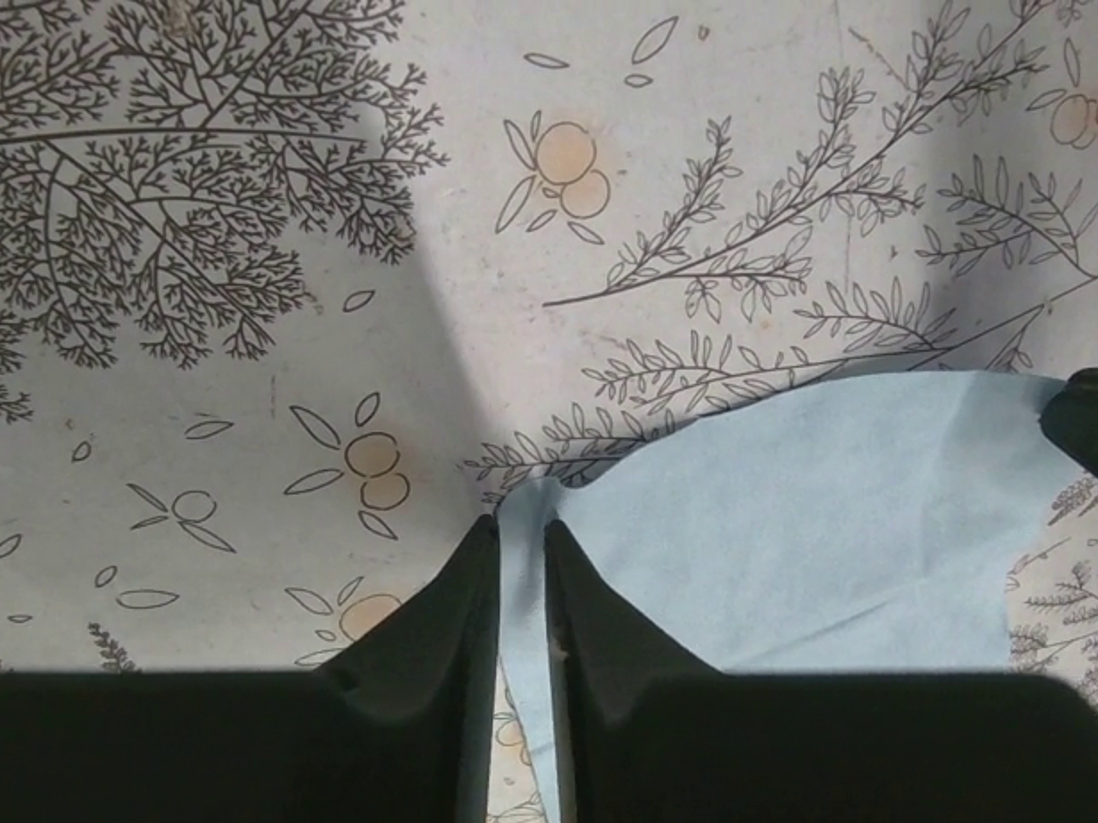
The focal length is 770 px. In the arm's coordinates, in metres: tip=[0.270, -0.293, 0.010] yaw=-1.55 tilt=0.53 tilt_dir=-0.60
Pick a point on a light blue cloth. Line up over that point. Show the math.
Light blue cloth: pixel (813, 531)
Spot straight below the gripper: (517, 521)
Gap right in the picture ≈ 0.072 m
Gap up in the picture ≈ -0.015 m
Picture right, in the arm's axes = (cos(yaw), sin(yaw)) = (cos(-1.55), sin(-1.55)) = (0.021, -1.000)
Picture up, in the arm's axes = (-sin(yaw), cos(yaw)) = (1.000, 0.021)
Move = gap right · picture right + gap up · picture up = 0.072 · (0.021, -1.000) + (-0.015) · (1.000, 0.021) = (-0.013, -0.072) m
Goal = tip + move = (0.270, -0.293) + (-0.013, -0.072) = (0.257, -0.365) m
Distance to move = √((-0.013)² + (-0.072)²) = 0.073 m
Lined up to begin with (within 0.02 m)? 0.073 ≥ 0.02, so no
